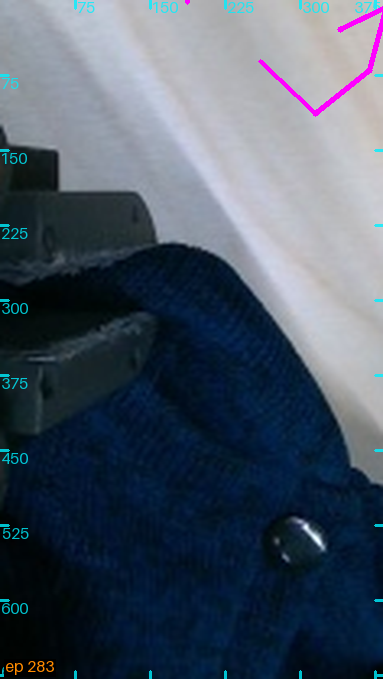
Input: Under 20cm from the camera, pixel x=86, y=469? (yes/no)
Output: yes
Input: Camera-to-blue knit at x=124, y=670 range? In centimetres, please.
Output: 12.7cm
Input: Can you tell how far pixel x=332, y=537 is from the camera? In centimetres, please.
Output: 15.7cm
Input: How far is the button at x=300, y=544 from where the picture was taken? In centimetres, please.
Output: 14.9cm
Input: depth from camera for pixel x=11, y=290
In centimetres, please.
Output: 9.6cm
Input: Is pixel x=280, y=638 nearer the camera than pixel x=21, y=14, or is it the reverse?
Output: pixel x=21, y=14
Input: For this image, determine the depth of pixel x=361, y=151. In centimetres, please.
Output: 16.1cm
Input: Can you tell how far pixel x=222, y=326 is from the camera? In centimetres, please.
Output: 10.1cm
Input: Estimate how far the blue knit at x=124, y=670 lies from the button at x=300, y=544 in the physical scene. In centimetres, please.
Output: 4.2cm
